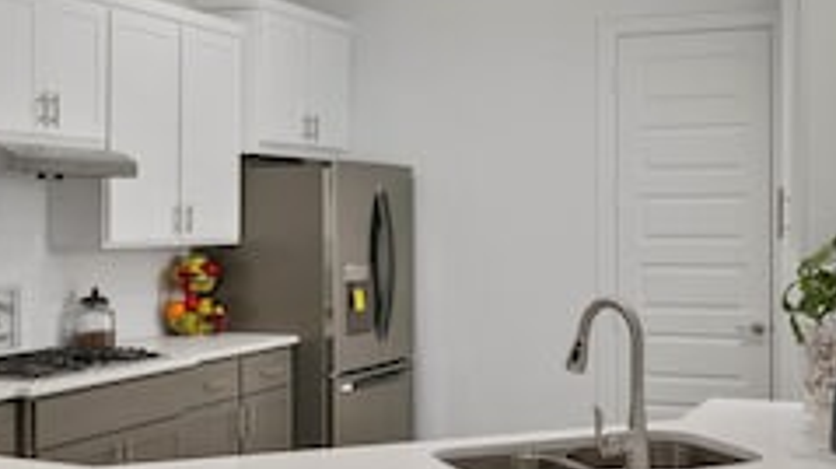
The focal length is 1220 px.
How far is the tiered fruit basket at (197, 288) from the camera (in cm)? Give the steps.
Opposite edges: (192, 250), (192, 337)
Actual span ≈ 37.0 cm
Span in pixels = 337 - 250 = 87 px
Depth = focal length · actual span / span in pixels = 1220 · 37.0 / 87 = 518.9 cm
